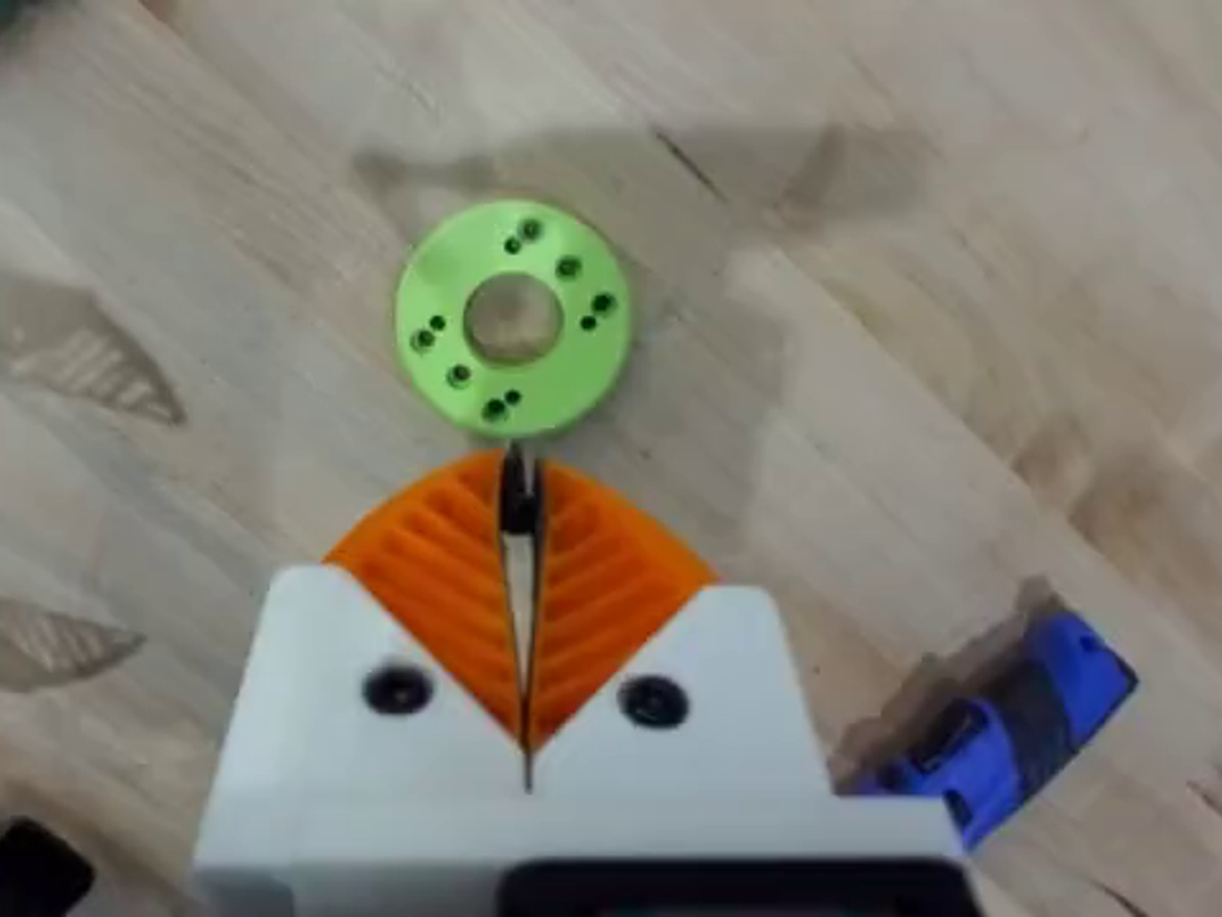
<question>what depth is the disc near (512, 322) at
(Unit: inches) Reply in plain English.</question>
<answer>The camera is separated from the disc near (512, 322) by 14.4 in.</answer>
